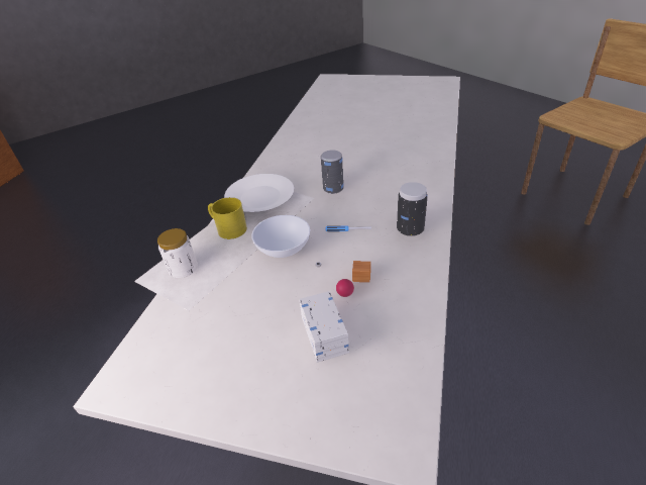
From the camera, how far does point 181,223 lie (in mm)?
2523

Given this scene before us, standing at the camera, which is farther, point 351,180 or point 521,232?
point 521,232

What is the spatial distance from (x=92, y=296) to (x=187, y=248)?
4.326ft

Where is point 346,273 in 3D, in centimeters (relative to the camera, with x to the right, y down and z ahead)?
(5.9, 7.7, 108.6)

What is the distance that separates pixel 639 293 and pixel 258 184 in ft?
5.578

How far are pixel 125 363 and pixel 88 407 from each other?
107 mm

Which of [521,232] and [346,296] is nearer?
[346,296]

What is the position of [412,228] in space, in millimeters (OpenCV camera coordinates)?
(238, -36, 1157)

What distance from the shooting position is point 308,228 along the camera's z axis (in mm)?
1156

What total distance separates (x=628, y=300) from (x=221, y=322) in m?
1.769

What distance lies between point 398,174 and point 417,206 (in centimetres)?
34.6

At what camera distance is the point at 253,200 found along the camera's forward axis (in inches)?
53.58

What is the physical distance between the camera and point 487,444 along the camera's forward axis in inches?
56.60

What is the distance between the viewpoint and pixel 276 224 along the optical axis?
1.209 m

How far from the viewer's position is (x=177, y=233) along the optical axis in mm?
1077

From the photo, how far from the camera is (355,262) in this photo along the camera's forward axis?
1.060 m

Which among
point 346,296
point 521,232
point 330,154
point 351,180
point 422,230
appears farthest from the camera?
point 521,232

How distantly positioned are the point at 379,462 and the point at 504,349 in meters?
1.167

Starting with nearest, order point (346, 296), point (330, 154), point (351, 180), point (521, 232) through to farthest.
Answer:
point (346, 296) < point (330, 154) < point (351, 180) < point (521, 232)

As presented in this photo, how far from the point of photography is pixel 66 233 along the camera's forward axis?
8.281ft

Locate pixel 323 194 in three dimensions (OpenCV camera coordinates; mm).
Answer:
(2, -151, 1369)

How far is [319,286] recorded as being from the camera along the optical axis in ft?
3.470
